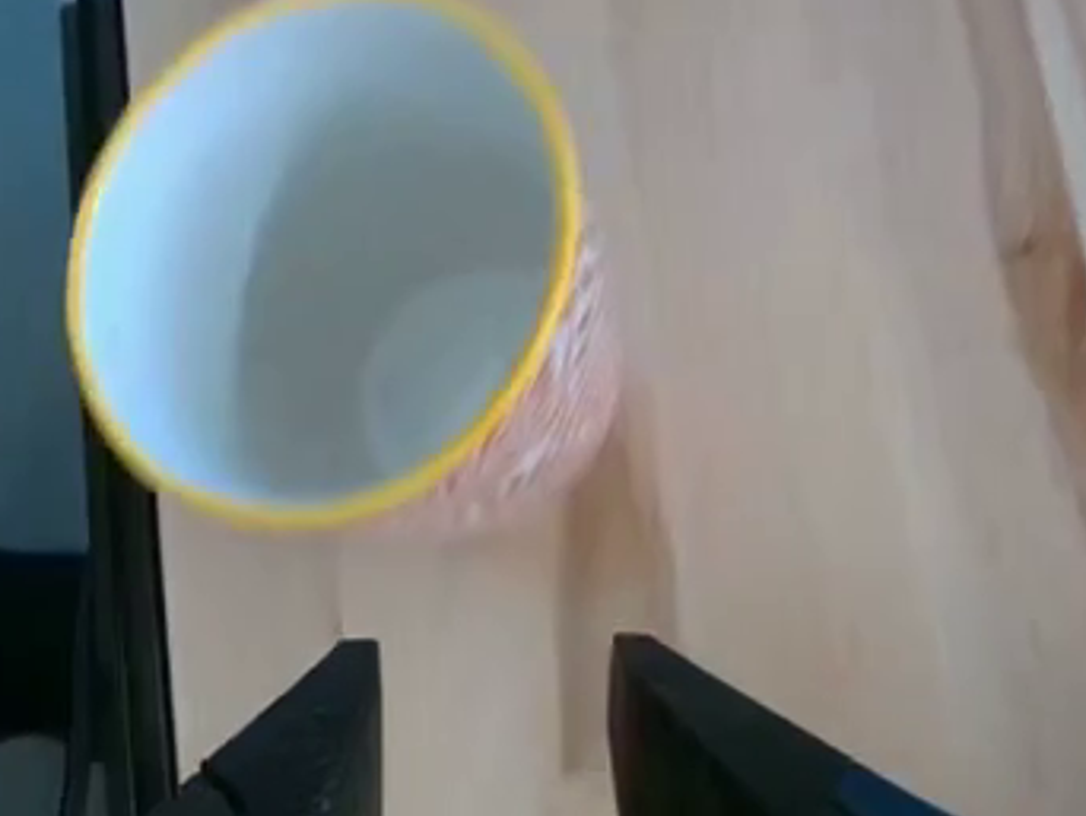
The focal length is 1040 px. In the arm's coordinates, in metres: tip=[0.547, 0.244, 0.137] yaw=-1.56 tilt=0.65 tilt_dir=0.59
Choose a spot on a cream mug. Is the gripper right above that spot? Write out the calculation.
Cream mug: at (246, 296)
Going straight down, the gripper lands at: (678, 684)
Error right in the image ≈ -0.060 m
Error up in the image ≈ 0.067 m
Image right, in the arm's axes = (cos(yaw), sin(yaw)) = (cos(-1.56), sin(-1.56)) = (0.011, -1.000)
Image up, in the arm's axes = (-sin(yaw), cos(yaw)) = (1.000, 0.011)
Move = error right * image right + error up * image up = -0.060 * (0.011, -1.000) + 0.067 * (1.000, 0.011) = (0.066, 0.061) m
Goal = tip + move = (0.547, 0.244) + (0.066, 0.061) = (0.613, 0.305) m
Distance to move = sqrt(0.066^2 + 0.061^2) = 0.090 m
Lined up (within 0.02 m)? 0.090 >= 0.02, so no
